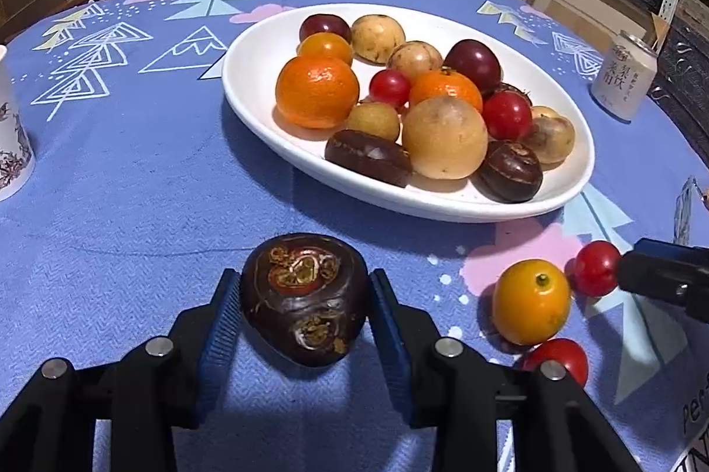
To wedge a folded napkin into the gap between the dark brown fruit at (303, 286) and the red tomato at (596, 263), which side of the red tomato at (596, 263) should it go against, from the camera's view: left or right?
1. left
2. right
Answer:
1
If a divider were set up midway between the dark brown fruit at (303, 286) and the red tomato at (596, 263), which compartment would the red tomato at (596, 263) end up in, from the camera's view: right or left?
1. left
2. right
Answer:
2
